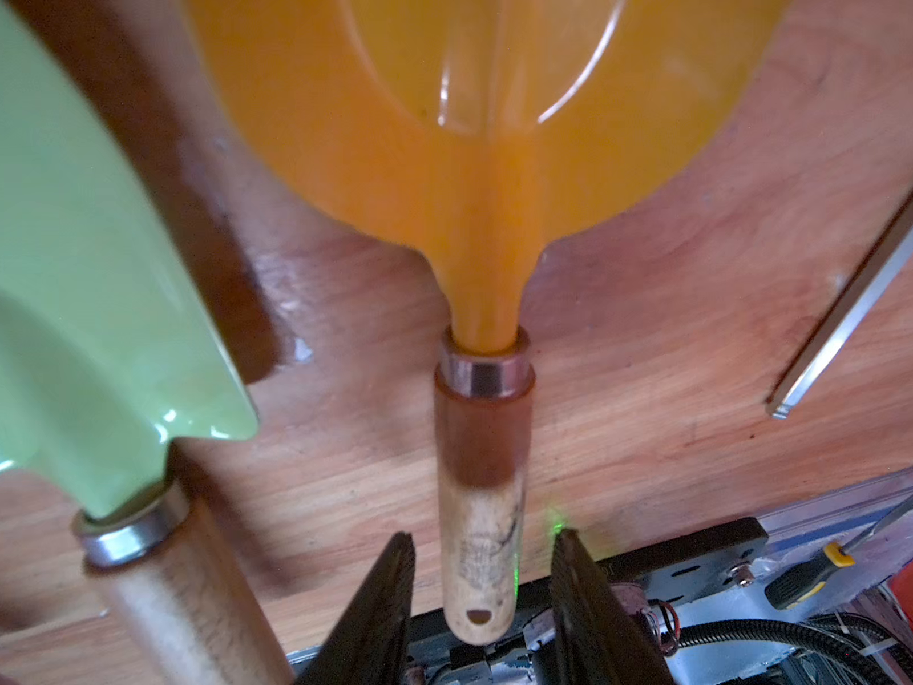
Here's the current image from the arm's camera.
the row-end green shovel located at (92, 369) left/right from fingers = left 7.6 cm
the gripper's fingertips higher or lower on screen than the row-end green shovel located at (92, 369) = lower
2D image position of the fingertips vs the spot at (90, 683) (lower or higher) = higher
